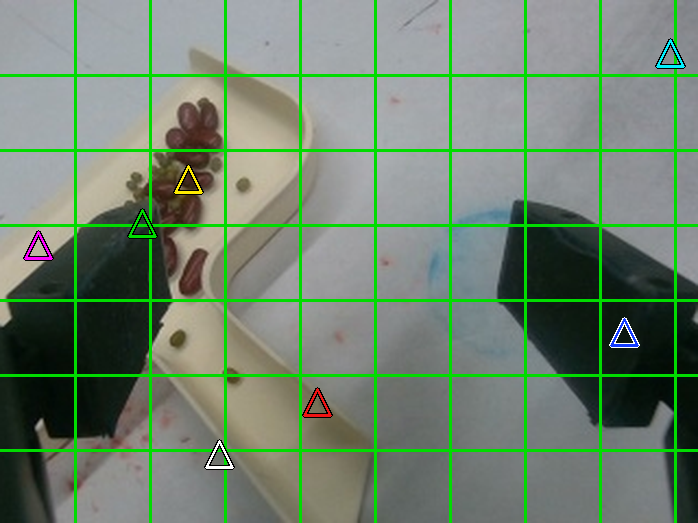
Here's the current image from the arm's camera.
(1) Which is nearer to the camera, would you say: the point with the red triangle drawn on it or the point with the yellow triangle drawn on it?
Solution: It looks like the point with the red triangle drawn on it is nearer.
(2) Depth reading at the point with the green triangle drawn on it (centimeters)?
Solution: About 9.3 centimeters from the camera.
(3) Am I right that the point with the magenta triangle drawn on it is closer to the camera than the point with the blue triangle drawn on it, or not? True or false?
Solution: False.
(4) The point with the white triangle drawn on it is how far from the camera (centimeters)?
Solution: I'd estimate 13.6 centimeters.
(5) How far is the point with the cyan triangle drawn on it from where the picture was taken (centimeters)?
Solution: 17.6 centimeters from the camera.
